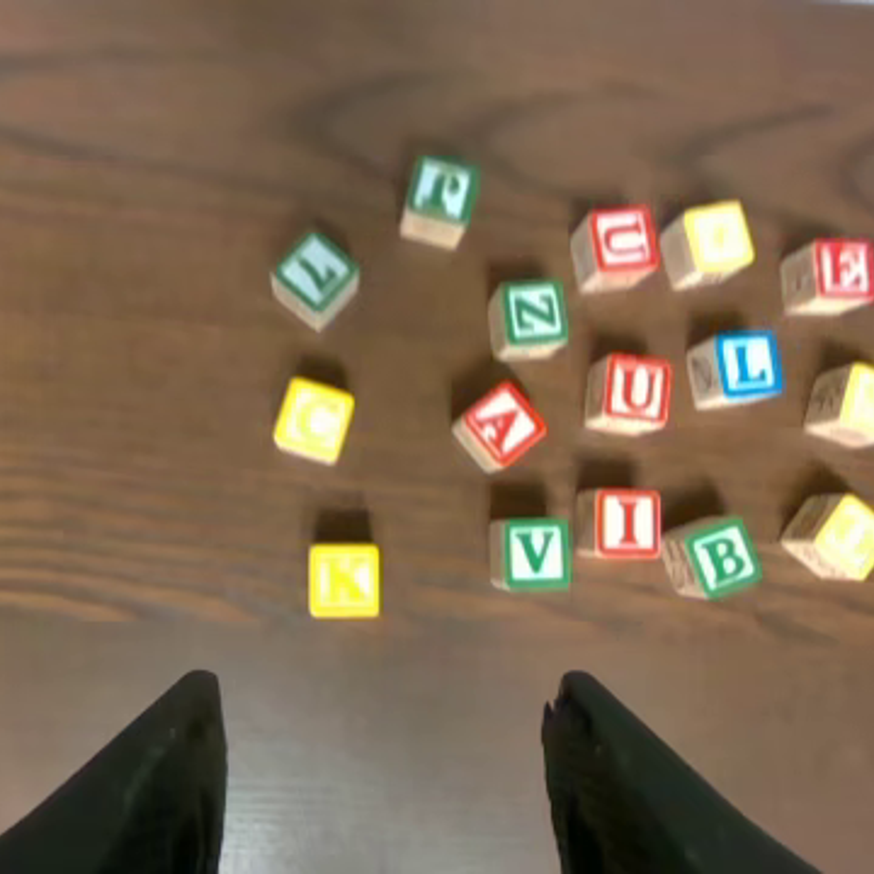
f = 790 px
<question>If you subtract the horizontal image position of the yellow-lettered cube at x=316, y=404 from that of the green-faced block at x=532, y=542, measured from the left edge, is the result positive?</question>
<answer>yes</answer>
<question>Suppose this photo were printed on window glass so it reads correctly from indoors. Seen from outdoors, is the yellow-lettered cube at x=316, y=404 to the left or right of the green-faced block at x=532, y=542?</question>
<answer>right</answer>
